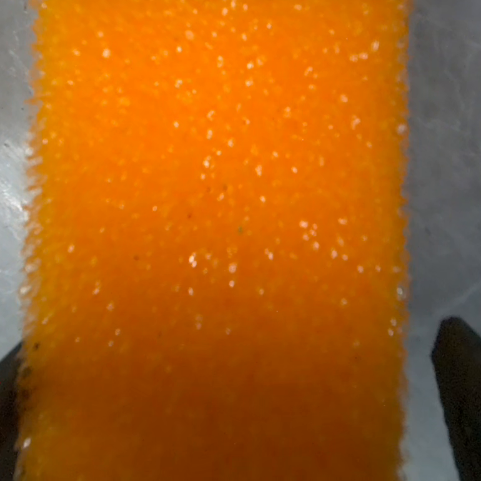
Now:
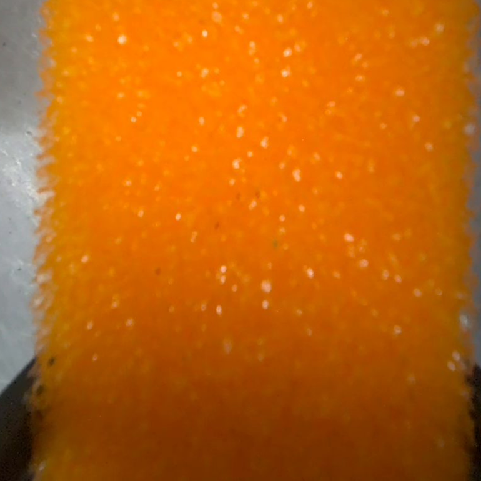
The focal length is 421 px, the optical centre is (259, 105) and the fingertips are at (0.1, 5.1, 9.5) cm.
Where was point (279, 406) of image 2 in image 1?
[243, 374]
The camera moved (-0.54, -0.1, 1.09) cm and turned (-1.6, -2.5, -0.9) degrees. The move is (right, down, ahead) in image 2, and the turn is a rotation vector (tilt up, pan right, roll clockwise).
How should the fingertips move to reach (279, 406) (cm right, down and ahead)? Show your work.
Match in image 1: (243, 374)
Lens distortion: small
With the camera's turn undone = (243, 374) rotated by (1.6, 2.5, 0.9) degrees = (257, 357)
Parallax in y = 357 - 406 = -49 px
Pixels from centre = 357 - 105 = 252 px
Depth = (focal length * move down - pixels from centre * move ahead) / parallax = (421 * (-0.1) - 252 * 1.09) / (-49) = (-42.1 - 274.68) / (-49) = -316.78 / (-49) = 6.5 cm
Right of the camera ≈ 0.3 cm
Down from the camera ≈ 4.3 cm
From the fingertips = (right, down, depth) - fingertips = (0.3, 4.3, 6.5) - (0.1, 5.1, 9.5) = (0.2, -0.8, -3.0) cm
Would closing now pinch that exact spot? no
